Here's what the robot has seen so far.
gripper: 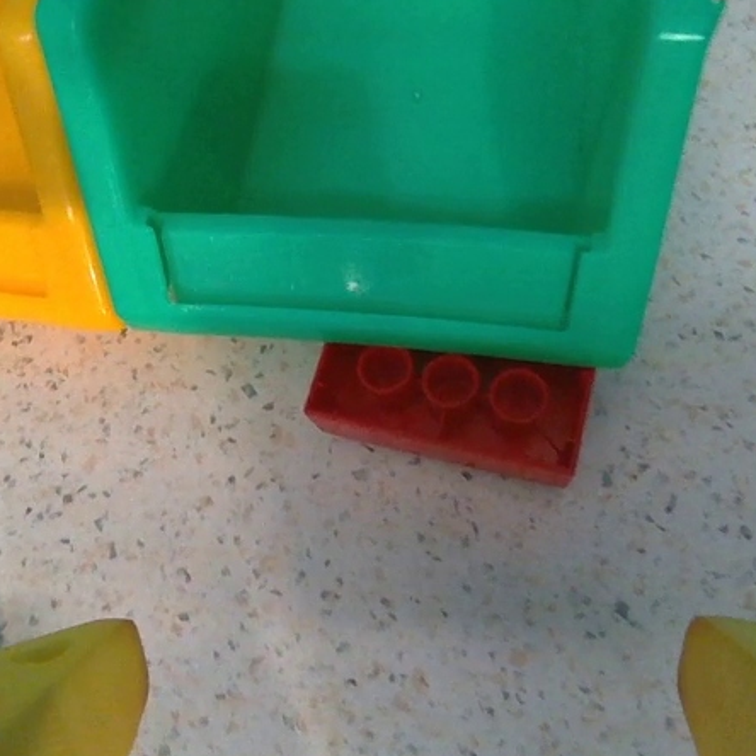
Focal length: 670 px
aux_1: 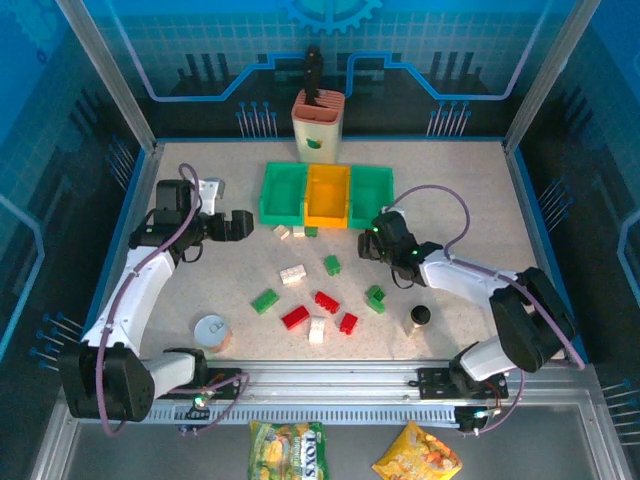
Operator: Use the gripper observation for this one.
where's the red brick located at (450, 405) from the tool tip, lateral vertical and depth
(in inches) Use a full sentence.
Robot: The arm brings its fingertips to the red brick located at (450, 405) by translating the gripper 0.4 inches to the right, 0.2 inches up and 2.8 inches forward.
